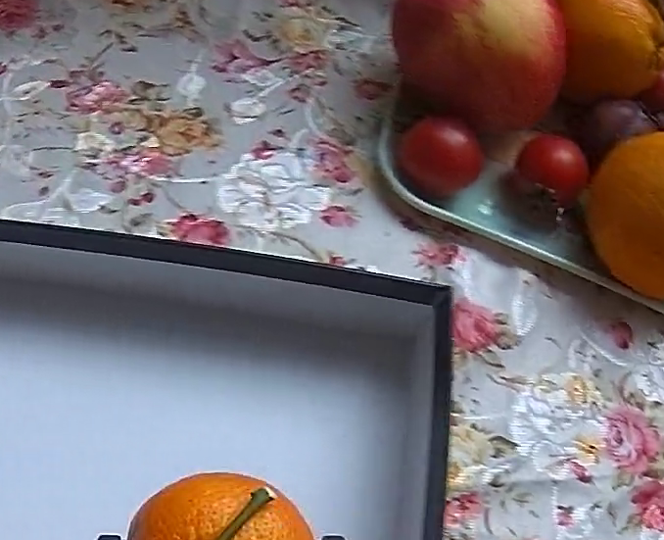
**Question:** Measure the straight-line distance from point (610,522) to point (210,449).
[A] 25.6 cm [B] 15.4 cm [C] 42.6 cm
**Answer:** B

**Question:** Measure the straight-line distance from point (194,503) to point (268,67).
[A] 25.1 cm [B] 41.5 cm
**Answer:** A

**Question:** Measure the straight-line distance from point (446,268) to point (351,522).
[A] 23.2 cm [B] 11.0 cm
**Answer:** B

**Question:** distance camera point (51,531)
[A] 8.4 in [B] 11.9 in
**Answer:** A

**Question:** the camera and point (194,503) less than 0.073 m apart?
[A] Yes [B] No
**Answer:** B

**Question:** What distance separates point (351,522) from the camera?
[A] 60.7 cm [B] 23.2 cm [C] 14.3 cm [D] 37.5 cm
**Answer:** B

